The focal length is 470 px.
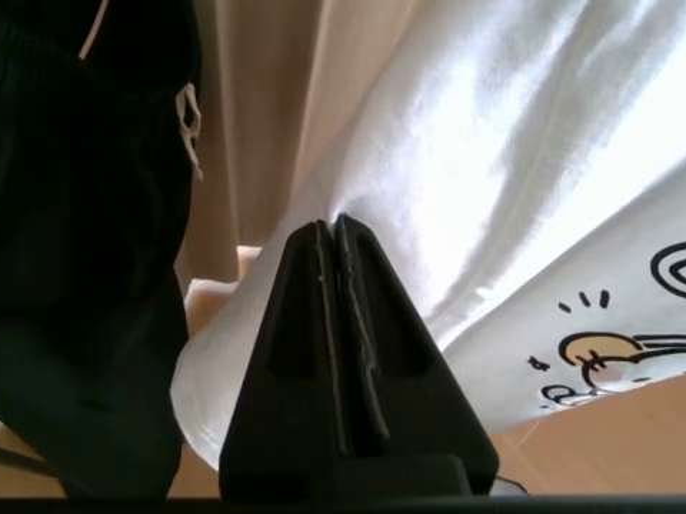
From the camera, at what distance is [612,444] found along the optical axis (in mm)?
1260

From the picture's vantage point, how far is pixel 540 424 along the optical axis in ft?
4.104

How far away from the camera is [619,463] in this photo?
123.4 cm

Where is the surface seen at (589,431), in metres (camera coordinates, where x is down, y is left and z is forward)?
(0.459, -0.638, 1.271)

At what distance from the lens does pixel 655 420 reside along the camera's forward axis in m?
1.314

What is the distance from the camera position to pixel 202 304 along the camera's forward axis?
1.203 metres

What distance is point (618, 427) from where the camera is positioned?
1287 millimetres

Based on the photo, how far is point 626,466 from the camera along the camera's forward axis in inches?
48.62

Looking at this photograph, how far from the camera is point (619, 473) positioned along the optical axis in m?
1.221

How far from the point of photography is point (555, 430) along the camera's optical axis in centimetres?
125.9
